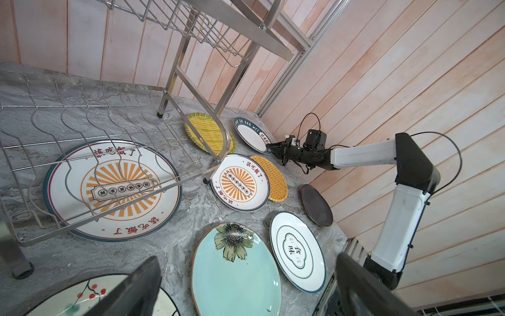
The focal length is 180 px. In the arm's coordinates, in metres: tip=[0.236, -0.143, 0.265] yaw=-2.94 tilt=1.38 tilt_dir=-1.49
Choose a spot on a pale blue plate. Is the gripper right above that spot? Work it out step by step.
Pale blue plate: at (235, 273)
Spot straight below the gripper: below the image
Error right in the image: about 0.130 m
Error up in the image: about 0.097 m
Image right, in the arm's axes = (cos(yaw), sin(yaw)) = (cos(-2.94), sin(-2.94)) = (-0.980, -0.200)
Image up, in the arm's axes = (-sin(yaw), cos(yaw)) = (0.200, -0.980)
Move = error right * image right + error up * image up = 0.130 * (-0.980, -0.200) + 0.097 * (0.200, -0.980) = (-0.108, -0.121) m
Target = tip + move = (0.236, -0.143) + (-0.108, -0.121) = (0.128, -0.264) m
Distance to move = sqrt((-0.108)^2 + (-0.121)^2) = 0.162 m
Lined up (within 0.02 m)? 0.162 >= 0.02, so no
